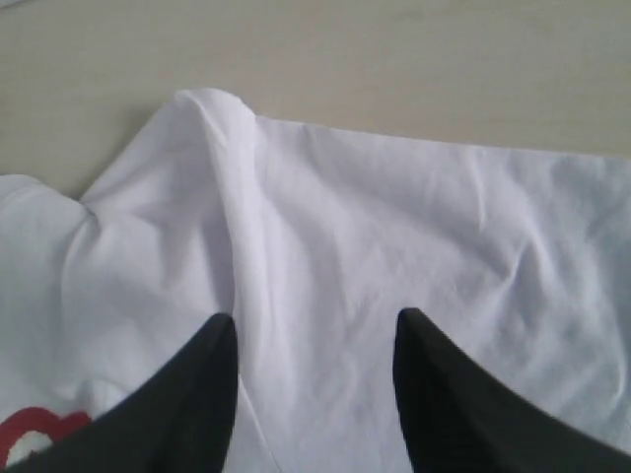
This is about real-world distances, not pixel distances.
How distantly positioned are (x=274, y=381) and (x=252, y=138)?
108 mm

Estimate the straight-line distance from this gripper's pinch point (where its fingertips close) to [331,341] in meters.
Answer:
0.087

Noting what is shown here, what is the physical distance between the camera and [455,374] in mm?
86

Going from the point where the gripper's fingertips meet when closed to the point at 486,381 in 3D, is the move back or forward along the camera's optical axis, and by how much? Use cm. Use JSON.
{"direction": "back", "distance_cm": 3.4}

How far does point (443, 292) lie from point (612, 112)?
0.285 ft

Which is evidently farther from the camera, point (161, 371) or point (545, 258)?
point (545, 258)

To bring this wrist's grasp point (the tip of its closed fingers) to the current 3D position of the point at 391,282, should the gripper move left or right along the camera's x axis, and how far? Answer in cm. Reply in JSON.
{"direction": "right", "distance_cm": 3.2}

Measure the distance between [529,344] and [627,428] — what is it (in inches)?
1.54

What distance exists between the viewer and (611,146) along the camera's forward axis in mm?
171

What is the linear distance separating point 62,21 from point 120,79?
0.053m

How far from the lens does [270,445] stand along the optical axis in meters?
0.213

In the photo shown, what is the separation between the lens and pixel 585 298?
171 millimetres

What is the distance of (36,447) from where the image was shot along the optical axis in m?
0.233

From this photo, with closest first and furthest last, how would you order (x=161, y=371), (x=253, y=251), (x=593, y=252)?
(x=161, y=371) → (x=593, y=252) → (x=253, y=251)

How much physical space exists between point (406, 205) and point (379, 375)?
0.069 m

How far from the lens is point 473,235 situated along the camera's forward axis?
0.184 meters

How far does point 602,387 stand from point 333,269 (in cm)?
10.4

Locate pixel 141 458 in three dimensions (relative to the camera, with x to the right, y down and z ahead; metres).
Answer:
(-0.021, 0.030, 0.060)

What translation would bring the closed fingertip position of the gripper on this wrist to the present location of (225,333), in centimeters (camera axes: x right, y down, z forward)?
(-1.8, -0.8, -2.0)

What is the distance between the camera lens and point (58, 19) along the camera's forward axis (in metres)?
0.265

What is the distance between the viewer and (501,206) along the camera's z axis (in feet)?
0.588

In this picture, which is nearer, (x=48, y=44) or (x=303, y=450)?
(x=303, y=450)

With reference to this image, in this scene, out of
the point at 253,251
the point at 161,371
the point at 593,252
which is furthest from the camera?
the point at 253,251

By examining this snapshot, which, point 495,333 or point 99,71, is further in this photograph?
point 99,71

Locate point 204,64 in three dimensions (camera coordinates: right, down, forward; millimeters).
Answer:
(-52, -72, 232)

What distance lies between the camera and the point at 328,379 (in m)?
0.205

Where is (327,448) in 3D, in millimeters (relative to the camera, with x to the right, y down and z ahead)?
(6, 98, 205)
